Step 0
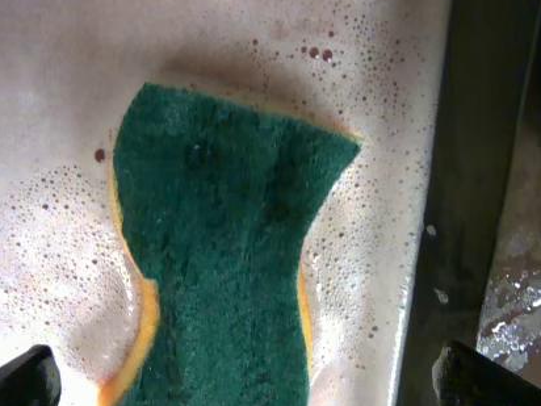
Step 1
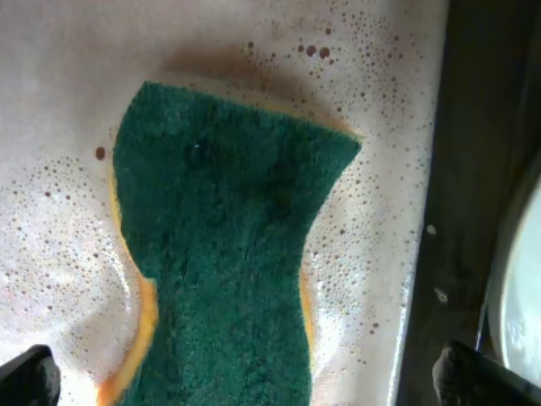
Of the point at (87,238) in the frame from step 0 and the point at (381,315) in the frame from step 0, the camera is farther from the point at (381,315) in the frame from step 0.
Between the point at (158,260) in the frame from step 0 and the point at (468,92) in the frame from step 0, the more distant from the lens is the point at (468,92) in the frame from step 0.
